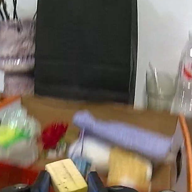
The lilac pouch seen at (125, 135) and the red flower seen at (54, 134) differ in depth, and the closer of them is the lilac pouch.
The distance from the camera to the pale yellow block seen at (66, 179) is 14.6 cm.
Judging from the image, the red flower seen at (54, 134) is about 5.3 cm long.
